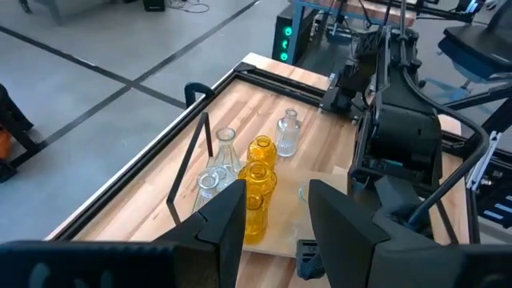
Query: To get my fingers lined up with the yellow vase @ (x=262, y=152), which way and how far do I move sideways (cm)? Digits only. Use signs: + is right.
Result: -0.3
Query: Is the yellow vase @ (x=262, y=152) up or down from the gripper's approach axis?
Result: down
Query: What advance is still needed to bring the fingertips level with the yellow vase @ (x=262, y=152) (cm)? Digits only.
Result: 38.0
